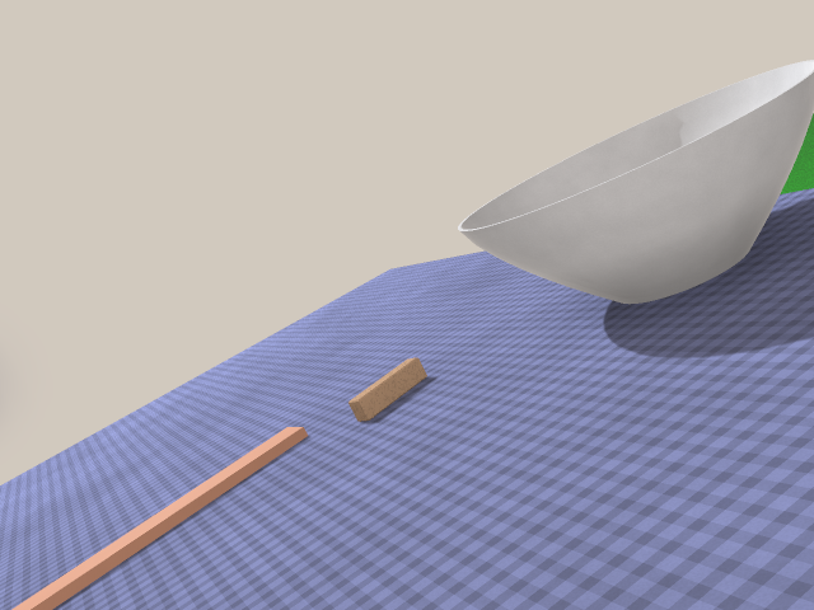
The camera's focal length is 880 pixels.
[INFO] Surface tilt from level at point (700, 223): 49°
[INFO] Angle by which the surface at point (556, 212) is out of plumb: 22°
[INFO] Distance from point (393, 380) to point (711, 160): 225 mm
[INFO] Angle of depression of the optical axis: 9°
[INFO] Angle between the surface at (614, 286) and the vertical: 46°
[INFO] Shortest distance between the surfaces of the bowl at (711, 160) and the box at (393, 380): 82 mm
